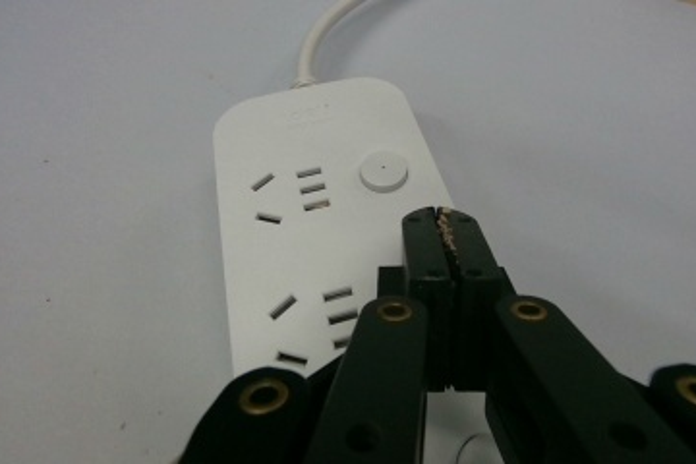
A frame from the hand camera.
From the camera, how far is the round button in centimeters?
12.6
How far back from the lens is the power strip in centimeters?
11.9
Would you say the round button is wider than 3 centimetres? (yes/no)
no
